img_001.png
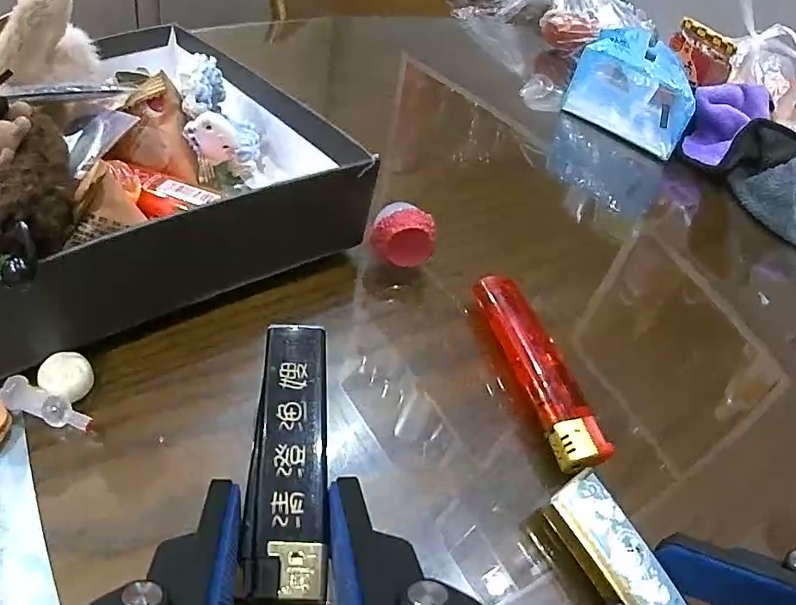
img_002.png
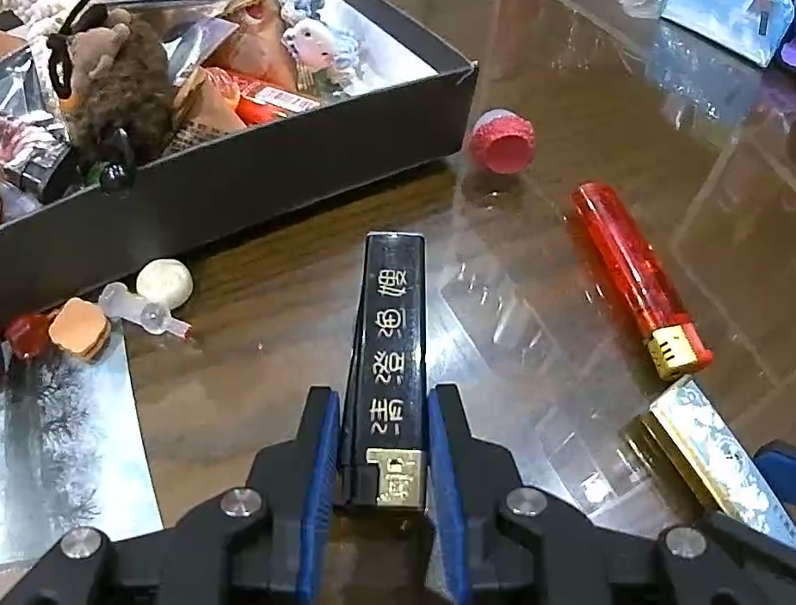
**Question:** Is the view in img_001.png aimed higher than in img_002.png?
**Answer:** Yes

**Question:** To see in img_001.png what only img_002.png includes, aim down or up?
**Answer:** Down

